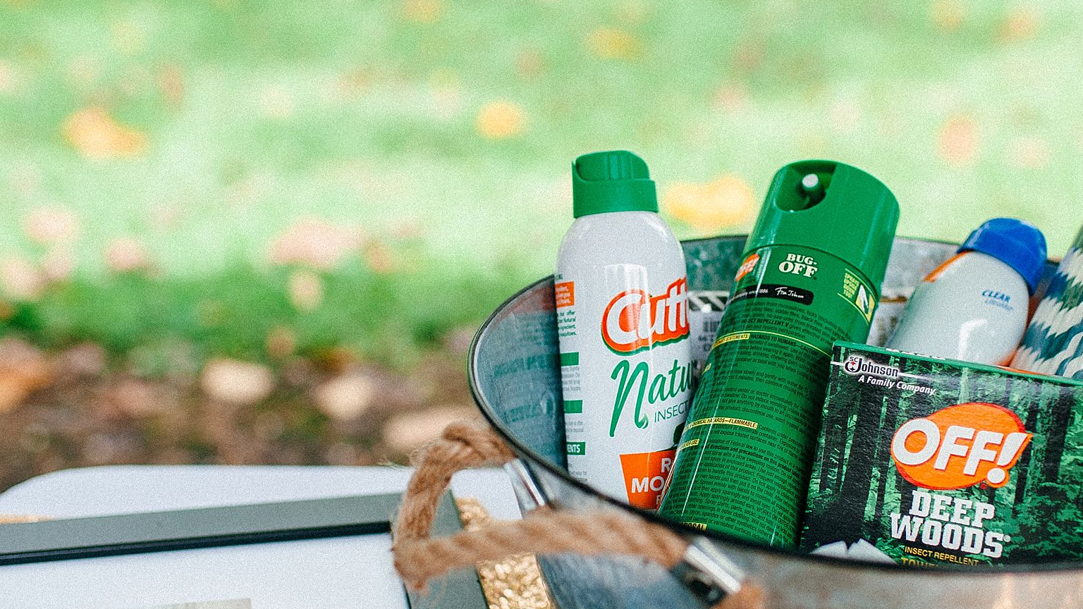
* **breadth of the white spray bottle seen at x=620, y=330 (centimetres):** 5.4
